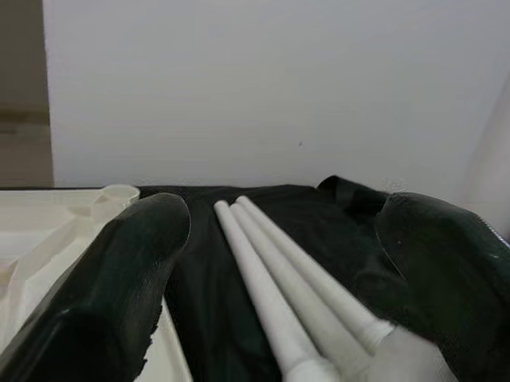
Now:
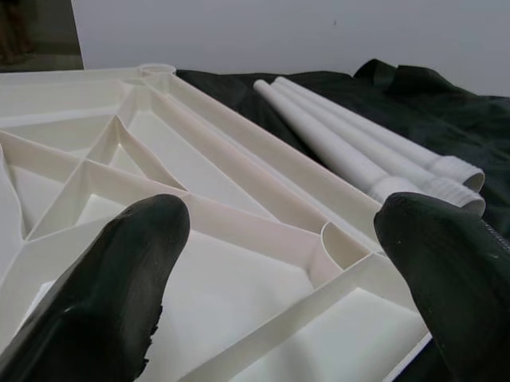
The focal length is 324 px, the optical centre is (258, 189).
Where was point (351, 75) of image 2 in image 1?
[315, 187]
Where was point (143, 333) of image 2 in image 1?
on the gripper
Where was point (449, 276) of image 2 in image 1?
on the gripper
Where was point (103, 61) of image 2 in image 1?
[71, 176]
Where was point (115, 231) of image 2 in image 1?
on the gripper
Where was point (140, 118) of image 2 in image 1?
hidden
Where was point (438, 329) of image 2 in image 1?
on the gripper
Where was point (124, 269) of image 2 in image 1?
on the gripper
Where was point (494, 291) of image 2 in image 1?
on the gripper
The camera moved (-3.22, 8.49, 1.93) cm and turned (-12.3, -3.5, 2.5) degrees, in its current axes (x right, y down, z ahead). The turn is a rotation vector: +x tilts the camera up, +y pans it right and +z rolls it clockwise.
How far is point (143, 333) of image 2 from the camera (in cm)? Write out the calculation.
Same point in image 1: it moves with the camera, so can't triangulate
Depth by eye ≈ 6.9 cm
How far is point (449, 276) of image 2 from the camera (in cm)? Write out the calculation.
Same point in image 1: it moves with the camera, so can't triangulate
Depth by eye ≈ 7.1 cm
